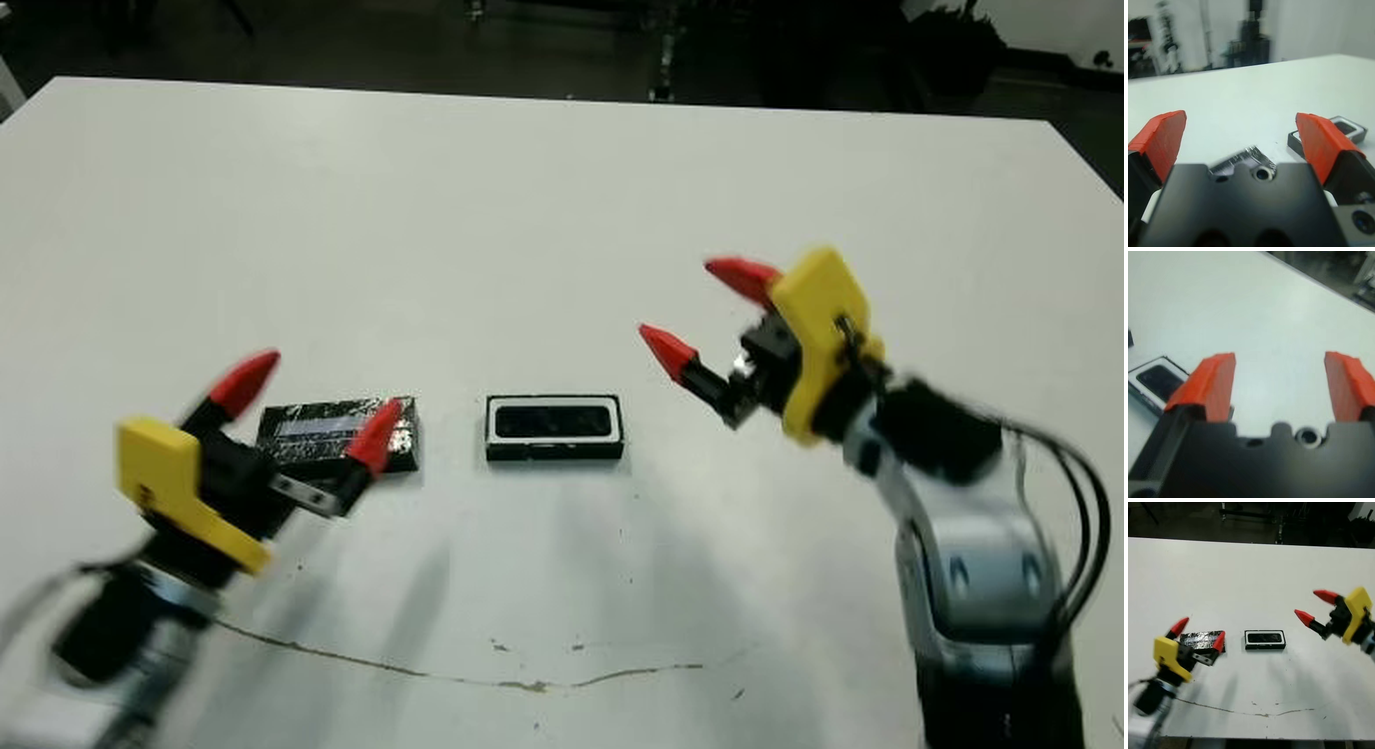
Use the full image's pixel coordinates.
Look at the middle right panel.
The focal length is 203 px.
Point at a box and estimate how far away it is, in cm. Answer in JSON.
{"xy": [1134, 385], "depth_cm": 19.1}
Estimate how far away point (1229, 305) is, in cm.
37.9
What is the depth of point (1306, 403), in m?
0.26
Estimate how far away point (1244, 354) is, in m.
0.29
